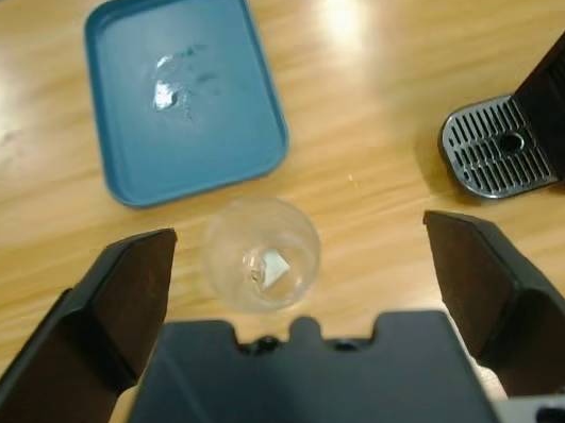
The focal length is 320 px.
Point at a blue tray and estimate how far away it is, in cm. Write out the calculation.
Location: (190, 119)
Edges: (95, 111), (266, 65)
Size in the image = sqrt((266 - 95)**2 + (111 - 65)**2) = 177 px
Real size ~ 17.2 cm
Depth = focal length * real size / size in the image = 320 * 17.2 / 177 = 31.1 cm
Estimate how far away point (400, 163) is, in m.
0.284
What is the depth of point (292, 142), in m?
0.294
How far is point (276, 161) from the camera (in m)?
0.281
